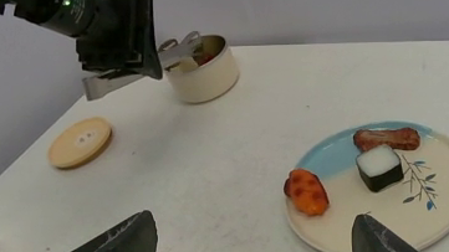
The left/right gap between the gripper fingers and the plate located at (x=409, y=227) measures 14 cm right.
